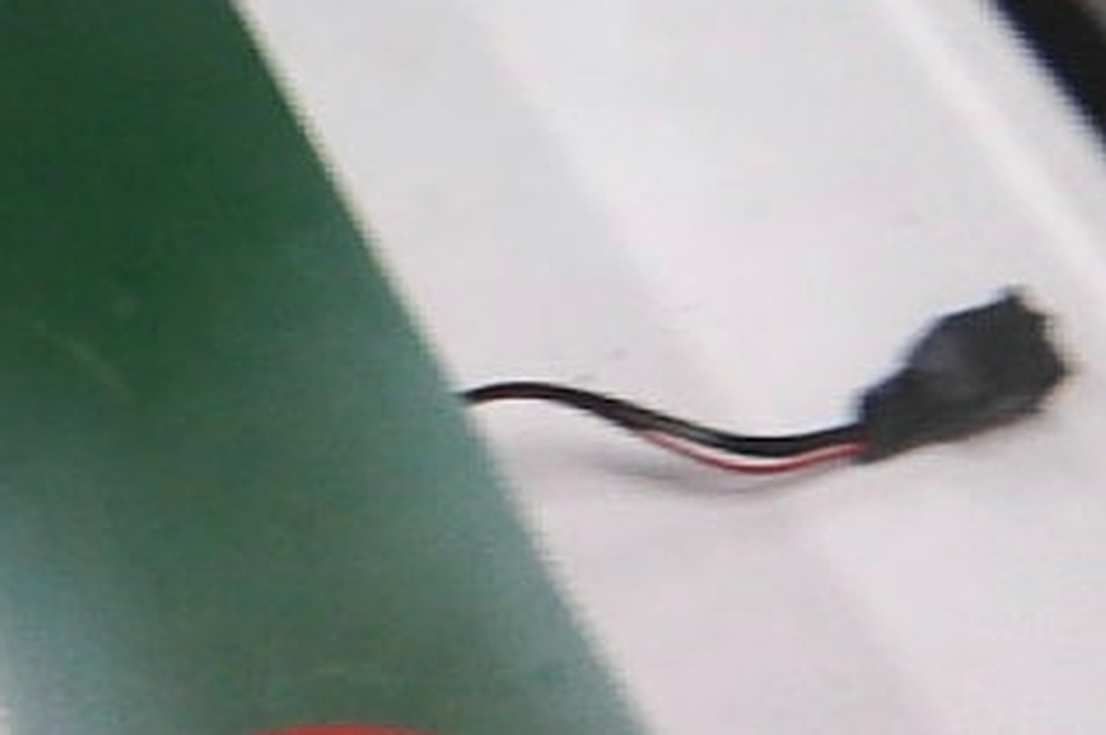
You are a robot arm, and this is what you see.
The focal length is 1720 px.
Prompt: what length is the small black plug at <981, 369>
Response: about 37 mm

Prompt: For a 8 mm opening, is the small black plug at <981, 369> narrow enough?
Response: no

